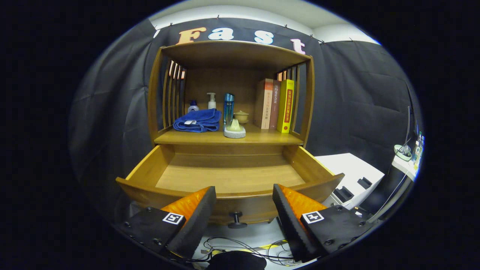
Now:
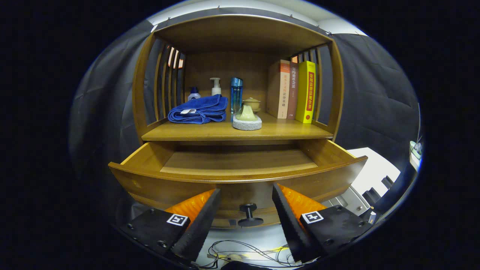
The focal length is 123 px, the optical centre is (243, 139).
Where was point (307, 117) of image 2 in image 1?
[285, 127]
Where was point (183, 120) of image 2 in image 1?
[186, 129]
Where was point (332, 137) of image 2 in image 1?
[302, 144]
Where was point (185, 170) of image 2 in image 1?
[186, 167]
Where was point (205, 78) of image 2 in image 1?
[202, 92]
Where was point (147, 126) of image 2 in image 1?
[158, 132]
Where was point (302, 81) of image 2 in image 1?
[283, 97]
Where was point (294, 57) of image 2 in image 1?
[280, 74]
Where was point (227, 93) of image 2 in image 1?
[220, 106]
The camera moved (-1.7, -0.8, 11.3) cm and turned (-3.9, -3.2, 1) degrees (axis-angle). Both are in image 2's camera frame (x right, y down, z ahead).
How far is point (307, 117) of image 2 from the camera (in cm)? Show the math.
Same point in image 1: (285, 127)
Lens distortion: too large to triangulate
Depth by eye ~ 40.3 cm
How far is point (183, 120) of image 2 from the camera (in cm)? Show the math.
Same point in image 1: (186, 129)
Lens distortion: too large to triangulate
Depth by eye ~ 35.1 cm
